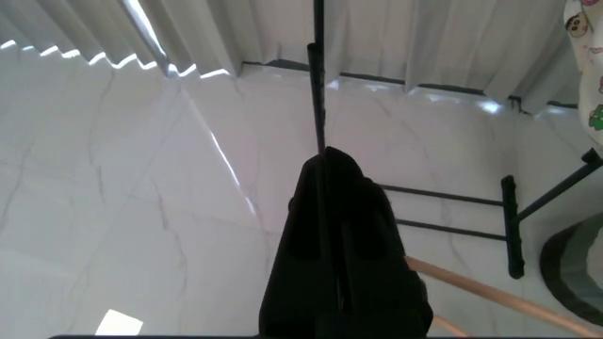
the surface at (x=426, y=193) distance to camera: 49.5 inches
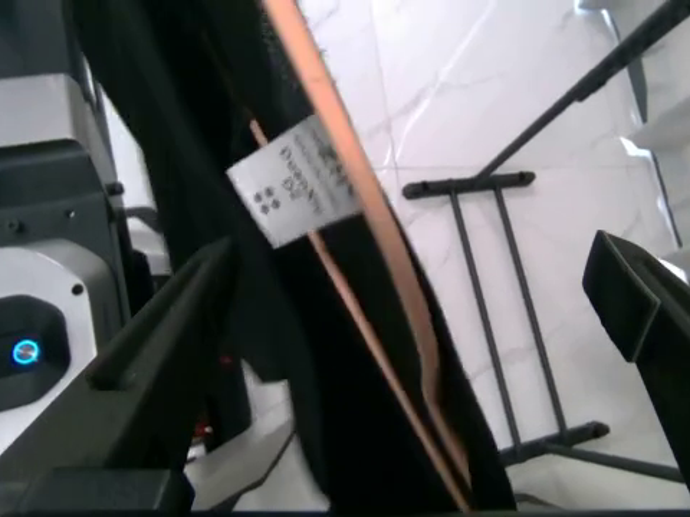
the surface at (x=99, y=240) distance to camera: 13.2 inches
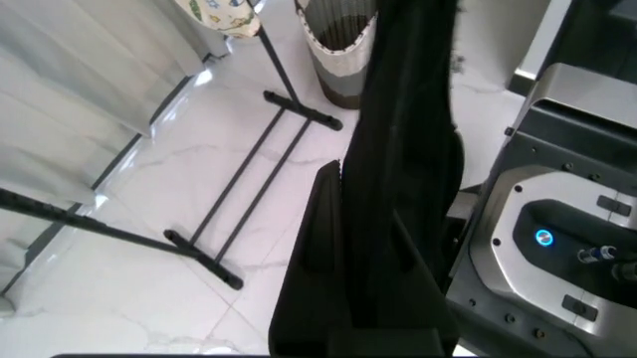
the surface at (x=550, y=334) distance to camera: 11.4 inches
